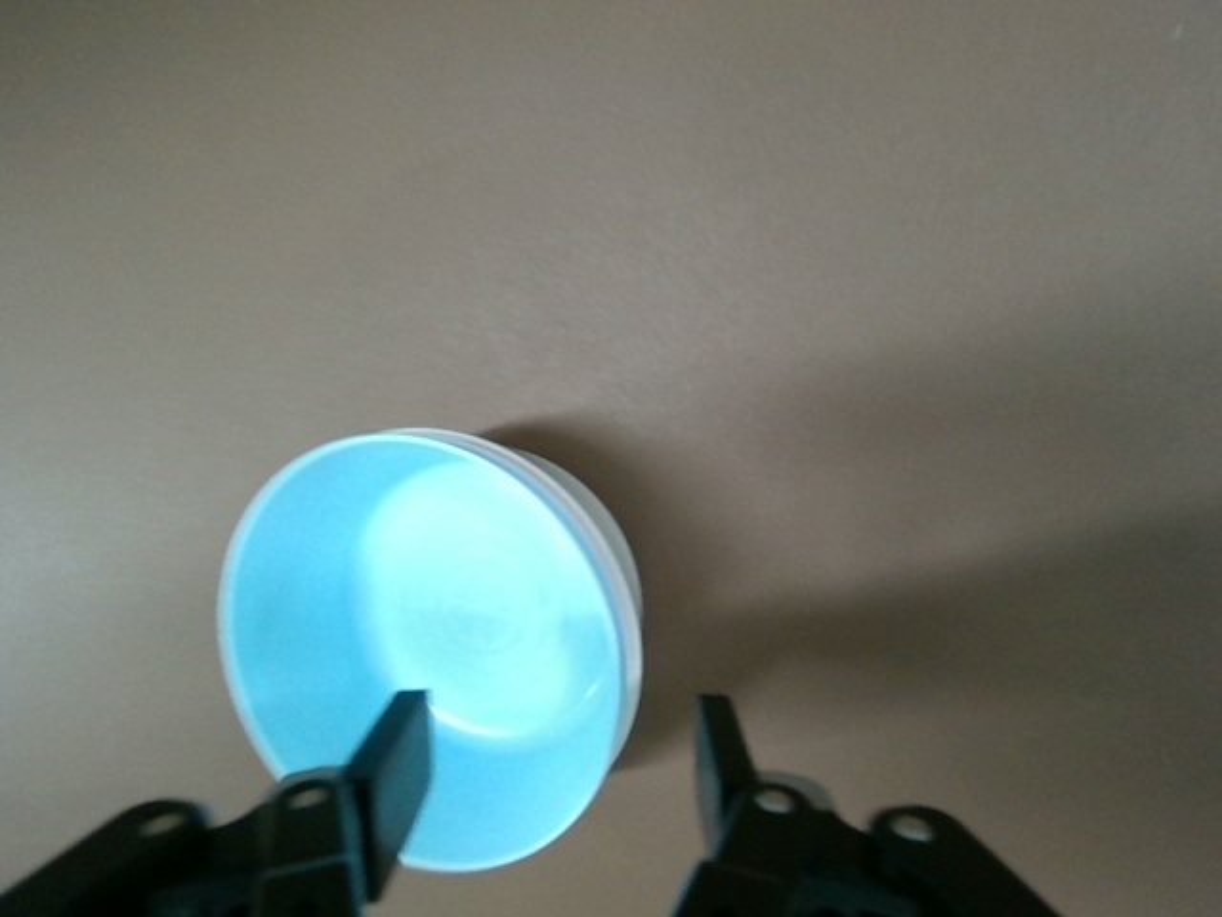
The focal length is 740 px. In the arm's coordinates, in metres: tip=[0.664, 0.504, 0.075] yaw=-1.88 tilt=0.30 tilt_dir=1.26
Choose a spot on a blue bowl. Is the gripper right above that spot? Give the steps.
Blue bowl: pixel (440, 562)
Going straight down, the gripper lands at: (618, 664)
Offset right in the image ≈ -0.066 m
Offset up in the image ≈ 0.019 m
Image right, in the arm's axes = (cos(yaw), sin(yaw)) = (cos(-1.88), sin(-1.88)) = (-0.304, -0.953)
Image up, in the arm's axes = (-sin(yaw), cos(yaw)) = (0.953, -0.304)
Move = offset right × image right + offset up × image up = -0.066 × (-0.304, -0.953) + 0.019 × (0.953, -0.304) = (0.038, 0.057) m
Goal = tip + move = (0.664, 0.504) + (0.038, 0.057) = (0.702, 0.561) m
Length of the move = √(0.038² + 0.057²) = 0.069 m
Lined up (within 0.02 m)? 0.069 ≥ 0.02, so no
